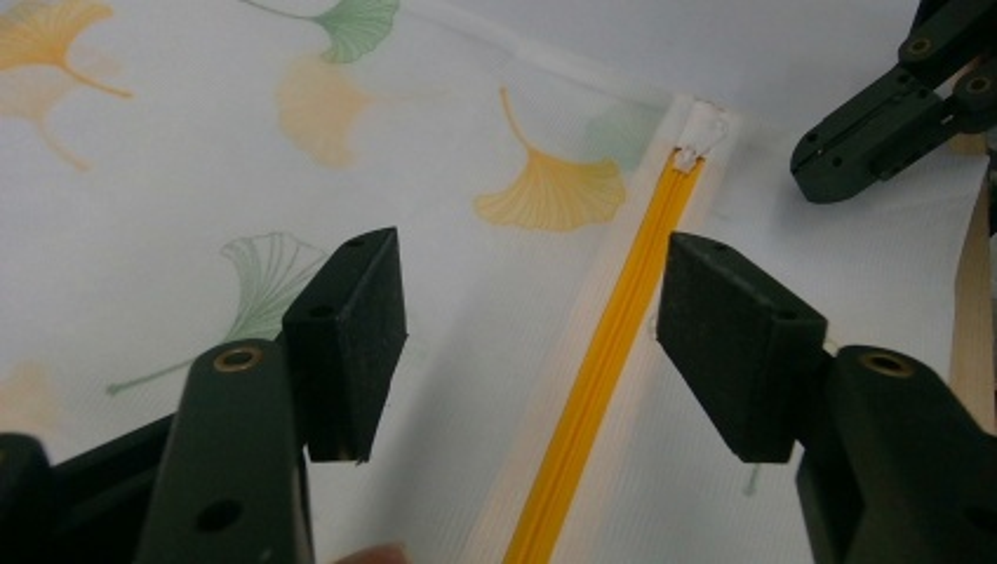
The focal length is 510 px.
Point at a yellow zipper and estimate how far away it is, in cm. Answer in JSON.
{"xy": [558, 475], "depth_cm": 12.4}
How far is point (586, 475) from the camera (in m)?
0.124
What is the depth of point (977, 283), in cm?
16.8
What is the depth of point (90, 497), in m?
0.063
